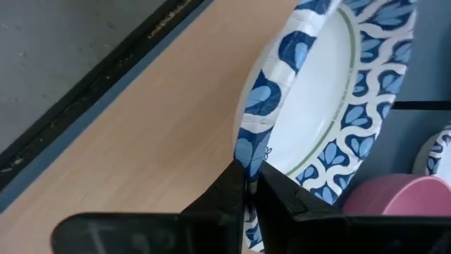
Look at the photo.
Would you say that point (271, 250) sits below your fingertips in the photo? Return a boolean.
True
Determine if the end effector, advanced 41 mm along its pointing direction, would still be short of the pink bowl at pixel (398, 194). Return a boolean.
True
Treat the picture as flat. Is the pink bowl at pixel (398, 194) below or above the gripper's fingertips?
Below
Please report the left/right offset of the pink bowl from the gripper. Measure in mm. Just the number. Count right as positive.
+168
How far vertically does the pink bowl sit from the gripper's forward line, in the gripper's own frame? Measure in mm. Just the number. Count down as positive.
+91
